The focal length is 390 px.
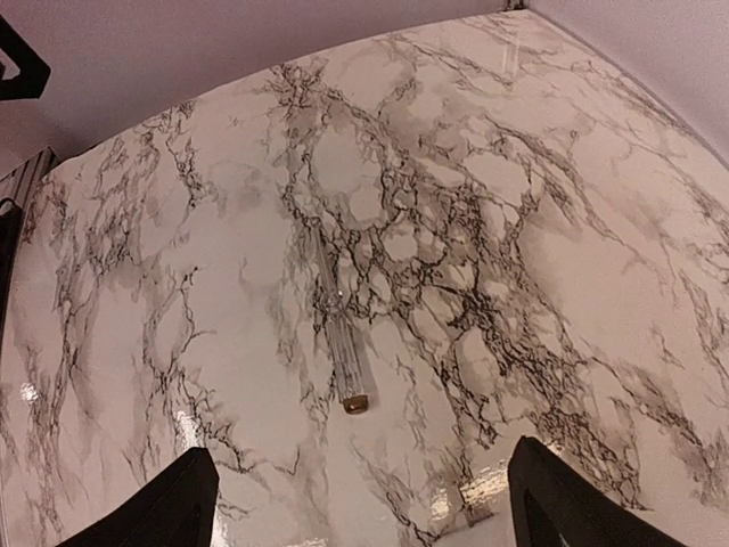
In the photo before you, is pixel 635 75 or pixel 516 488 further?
pixel 635 75

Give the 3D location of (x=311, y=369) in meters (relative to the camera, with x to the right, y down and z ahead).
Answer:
(-0.025, 0.057, 0.220)

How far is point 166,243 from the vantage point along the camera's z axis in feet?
0.940

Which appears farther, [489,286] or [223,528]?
[489,286]

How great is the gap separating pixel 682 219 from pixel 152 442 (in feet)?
1.360

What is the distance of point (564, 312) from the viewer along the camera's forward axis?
0.216 m

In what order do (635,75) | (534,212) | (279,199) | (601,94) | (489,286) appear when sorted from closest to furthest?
(489,286), (534,212), (279,199), (601,94), (635,75)

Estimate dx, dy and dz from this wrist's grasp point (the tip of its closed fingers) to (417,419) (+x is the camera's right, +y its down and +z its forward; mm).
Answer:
(31, 28, 104)

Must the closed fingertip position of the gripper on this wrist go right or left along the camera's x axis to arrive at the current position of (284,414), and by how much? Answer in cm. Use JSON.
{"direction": "left", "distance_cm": 4.2}

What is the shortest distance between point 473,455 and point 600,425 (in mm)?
76

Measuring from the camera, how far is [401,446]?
0.630 feet

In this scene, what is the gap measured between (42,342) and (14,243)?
0.547ft

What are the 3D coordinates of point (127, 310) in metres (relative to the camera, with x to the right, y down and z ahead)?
(-0.171, 0.030, 0.260)

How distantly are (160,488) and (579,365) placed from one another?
0.215 meters

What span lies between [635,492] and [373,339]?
18.1 centimetres

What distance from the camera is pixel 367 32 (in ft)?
1.408

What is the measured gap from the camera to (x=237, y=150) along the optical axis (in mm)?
332

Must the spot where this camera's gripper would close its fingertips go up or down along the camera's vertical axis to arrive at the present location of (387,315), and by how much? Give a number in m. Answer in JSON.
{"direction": "up", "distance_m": 0.025}

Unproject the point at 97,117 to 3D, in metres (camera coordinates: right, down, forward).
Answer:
(-0.341, -0.201, 0.415)

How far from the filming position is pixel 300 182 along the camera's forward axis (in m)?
0.298

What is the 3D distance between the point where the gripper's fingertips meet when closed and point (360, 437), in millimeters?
110

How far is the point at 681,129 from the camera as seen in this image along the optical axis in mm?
286

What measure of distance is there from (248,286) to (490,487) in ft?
0.628

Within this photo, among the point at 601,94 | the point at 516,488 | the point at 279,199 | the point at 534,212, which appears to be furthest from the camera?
the point at 601,94

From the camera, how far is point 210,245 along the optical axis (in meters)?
0.278

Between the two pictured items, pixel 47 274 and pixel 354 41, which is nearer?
pixel 47 274

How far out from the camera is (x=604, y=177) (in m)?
0.264
